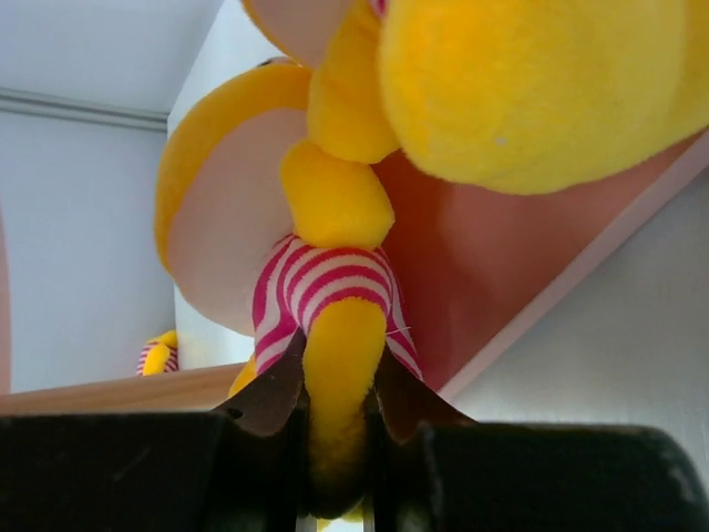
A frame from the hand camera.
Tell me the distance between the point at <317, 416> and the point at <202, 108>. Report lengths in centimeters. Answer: 12.8 centimeters
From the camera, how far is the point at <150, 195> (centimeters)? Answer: 81.7 centimeters
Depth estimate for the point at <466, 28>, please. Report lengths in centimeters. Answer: 6.1 centimeters
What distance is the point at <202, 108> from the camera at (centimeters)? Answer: 15.6 centimeters
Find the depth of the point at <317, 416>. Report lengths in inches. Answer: 2.9 inches
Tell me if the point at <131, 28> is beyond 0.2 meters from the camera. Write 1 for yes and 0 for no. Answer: 1
